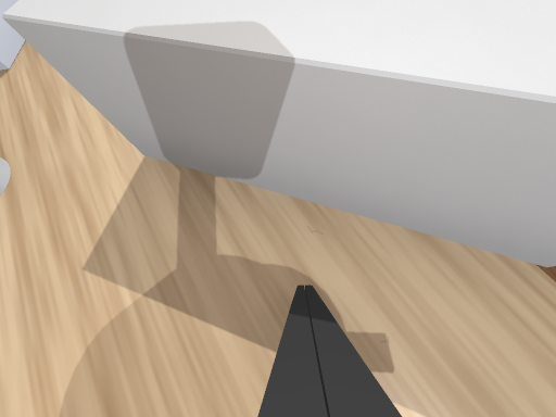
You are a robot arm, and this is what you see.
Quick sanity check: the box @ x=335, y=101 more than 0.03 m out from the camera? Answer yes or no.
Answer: Yes
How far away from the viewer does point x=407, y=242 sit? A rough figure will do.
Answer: The z-distance from the camera to point x=407, y=242 is 0.12 m.
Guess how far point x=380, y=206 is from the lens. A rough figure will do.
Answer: In camera coordinates, point x=380, y=206 has a depth of 0.11 m.
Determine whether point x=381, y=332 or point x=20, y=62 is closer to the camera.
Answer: Point x=381, y=332 and point x=20, y=62 differ in depth, and the closer of them is point x=381, y=332.
